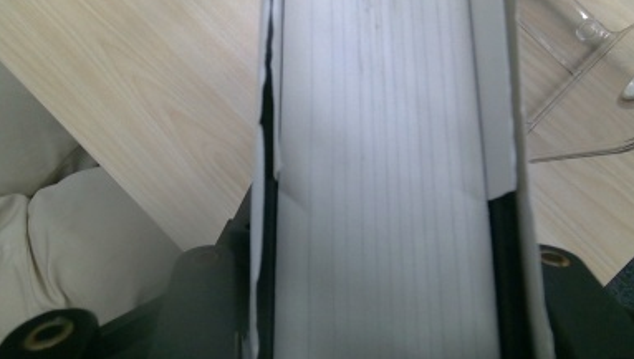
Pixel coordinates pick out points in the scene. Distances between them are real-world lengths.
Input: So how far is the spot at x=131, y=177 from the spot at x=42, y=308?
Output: It's about 0.18 m.
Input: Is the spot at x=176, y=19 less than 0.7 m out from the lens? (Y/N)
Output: Y.
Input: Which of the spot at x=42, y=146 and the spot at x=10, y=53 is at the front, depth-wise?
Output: It's the spot at x=10, y=53.
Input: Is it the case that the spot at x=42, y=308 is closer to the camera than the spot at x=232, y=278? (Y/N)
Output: N.
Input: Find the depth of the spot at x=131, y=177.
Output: The spot at x=131, y=177 sits about 0.29 m away.
